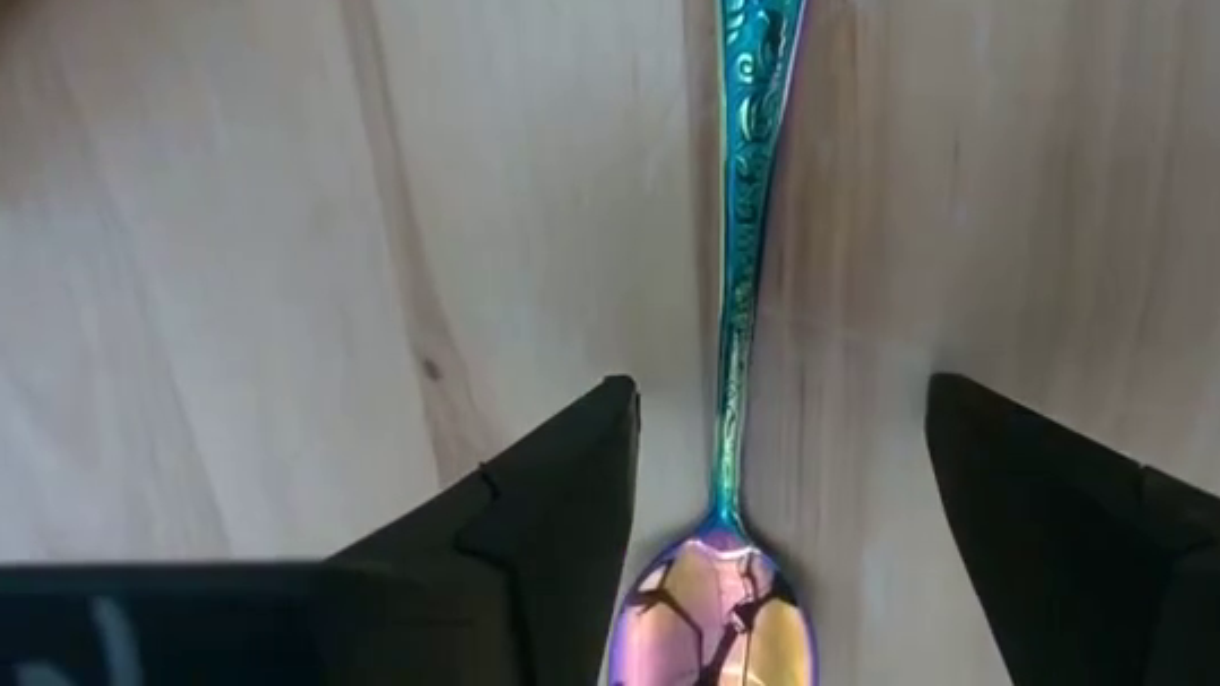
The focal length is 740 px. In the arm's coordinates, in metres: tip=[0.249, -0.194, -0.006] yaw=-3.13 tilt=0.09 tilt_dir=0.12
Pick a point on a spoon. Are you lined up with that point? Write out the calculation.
Spoon: at (741, 256)
Going straight down, the gripper lands at: (791, 407)
Offset right in the image ≈ -0.008 m
Offset up in the image ≈ 0.024 m
Image right, in the arm's axes = (cos(yaw), sin(yaw)) = (cos(-3.13), sin(-3.13)) = (-1.000, -0.012)
Image up, in the arm's axes = (-sin(yaw), cos(yaw)) = (0.012, -1.000)
Move = offset right × image right + offset up × image up = -0.008 × (-1.000, -0.012) + 0.024 × (0.012, -1.000) = (0.008, -0.024) m
Goal = tip + move = (0.249, -0.194) + (0.008, -0.024) = (0.257, -0.218) m
Distance to move = √(0.008² + (-0.024)²) = 0.025 m
Lined up (within 0.02 m)? 0.025 ≥ 0.02, so no
